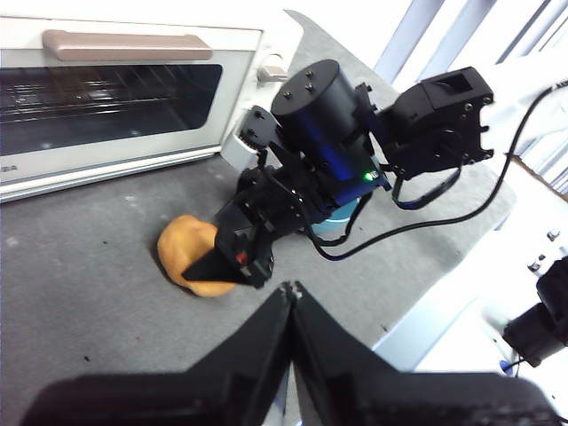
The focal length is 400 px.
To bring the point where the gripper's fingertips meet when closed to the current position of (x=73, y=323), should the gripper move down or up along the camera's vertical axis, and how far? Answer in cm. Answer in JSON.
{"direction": "down", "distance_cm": 6.5}

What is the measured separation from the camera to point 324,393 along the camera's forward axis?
7.3cm

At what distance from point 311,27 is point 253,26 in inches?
30.51

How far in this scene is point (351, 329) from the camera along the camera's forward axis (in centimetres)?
46.4

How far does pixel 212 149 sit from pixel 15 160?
228 millimetres

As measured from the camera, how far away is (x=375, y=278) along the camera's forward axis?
1.768 ft

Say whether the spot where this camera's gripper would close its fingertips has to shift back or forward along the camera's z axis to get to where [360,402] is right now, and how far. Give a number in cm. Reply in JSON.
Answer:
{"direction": "back", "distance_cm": 7.2}

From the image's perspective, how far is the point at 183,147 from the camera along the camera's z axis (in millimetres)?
497

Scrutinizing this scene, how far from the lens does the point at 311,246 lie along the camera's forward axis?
0.532 m

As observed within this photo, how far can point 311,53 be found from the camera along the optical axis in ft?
3.231

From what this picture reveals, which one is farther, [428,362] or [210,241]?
[428,362]

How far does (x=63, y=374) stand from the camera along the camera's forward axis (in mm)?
321

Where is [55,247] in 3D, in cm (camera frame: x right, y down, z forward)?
(-22.6, 3.2, 39.0)

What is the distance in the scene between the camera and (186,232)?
1.309ft

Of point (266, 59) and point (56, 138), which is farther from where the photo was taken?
point (266, 59)

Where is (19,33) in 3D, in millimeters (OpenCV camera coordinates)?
(-190, -127, 282)

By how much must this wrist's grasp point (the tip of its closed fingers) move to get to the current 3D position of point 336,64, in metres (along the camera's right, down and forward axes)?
(0.033, -0.139, 0.172)

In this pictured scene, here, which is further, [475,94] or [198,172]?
[198,172]

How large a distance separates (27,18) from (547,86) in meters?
0.374

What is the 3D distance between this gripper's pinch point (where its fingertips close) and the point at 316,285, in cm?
37.2

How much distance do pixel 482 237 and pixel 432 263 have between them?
16.7cm

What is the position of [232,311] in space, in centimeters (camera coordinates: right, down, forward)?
(-6.0, 10.2, 41.8)

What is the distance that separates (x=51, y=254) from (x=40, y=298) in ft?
0.157

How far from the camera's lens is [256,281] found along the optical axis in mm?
366

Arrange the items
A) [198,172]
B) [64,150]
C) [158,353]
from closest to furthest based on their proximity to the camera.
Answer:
1. [158,353]
2. [64,150]
3. [198,172]

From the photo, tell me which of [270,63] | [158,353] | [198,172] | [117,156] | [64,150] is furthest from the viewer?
[198,172]

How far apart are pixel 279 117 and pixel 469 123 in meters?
0.142
